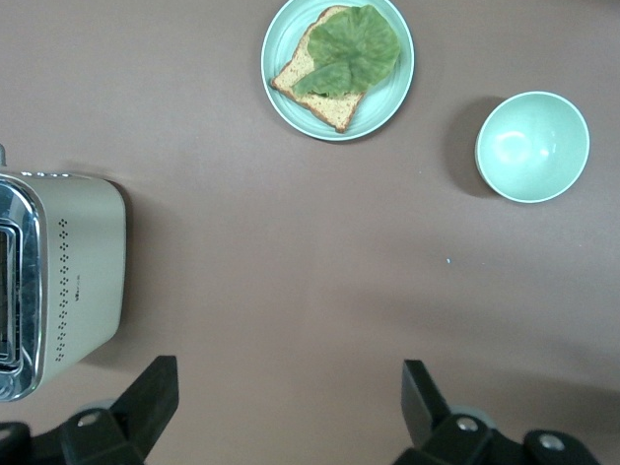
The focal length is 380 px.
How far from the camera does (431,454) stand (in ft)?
0.297

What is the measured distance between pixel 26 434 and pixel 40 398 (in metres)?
0.650

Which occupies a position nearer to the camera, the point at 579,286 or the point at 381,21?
the point at 381,21

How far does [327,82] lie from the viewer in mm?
491

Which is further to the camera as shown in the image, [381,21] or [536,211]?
[536,211]

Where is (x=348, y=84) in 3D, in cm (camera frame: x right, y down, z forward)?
(5.0, -19.1, 49.3)

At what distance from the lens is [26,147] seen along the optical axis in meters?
0.563

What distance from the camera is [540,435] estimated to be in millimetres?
101

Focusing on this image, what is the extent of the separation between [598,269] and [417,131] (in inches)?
12.53

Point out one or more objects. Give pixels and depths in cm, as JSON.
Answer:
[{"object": "green bowl", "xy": [532, 146], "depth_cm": 50.1}, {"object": "toaster", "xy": [75, 281], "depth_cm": 45.3}]

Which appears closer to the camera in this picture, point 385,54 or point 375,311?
point 385,54

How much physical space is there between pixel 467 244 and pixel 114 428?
509 millimetres

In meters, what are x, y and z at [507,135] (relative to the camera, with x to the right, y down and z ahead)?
(0.262, -0.129, 0.502)

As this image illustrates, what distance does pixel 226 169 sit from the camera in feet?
1.793

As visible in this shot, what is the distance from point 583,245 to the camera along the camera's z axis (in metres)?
0.520

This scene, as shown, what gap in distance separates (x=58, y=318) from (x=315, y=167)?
364 millimetres

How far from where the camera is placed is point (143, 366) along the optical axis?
591 mm

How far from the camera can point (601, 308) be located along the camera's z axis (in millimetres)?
528
